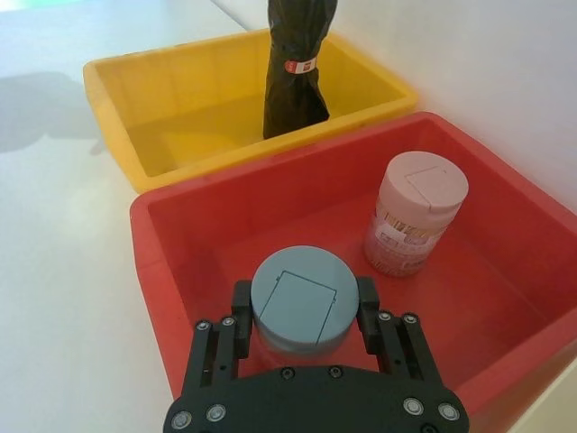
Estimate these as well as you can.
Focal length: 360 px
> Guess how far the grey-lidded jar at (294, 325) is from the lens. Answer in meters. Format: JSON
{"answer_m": 0.158}
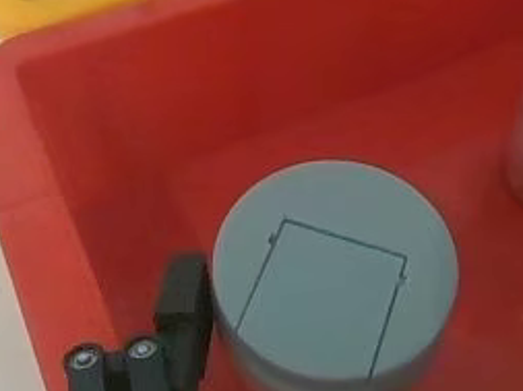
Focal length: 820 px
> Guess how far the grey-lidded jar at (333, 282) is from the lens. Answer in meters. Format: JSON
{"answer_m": 0.166}
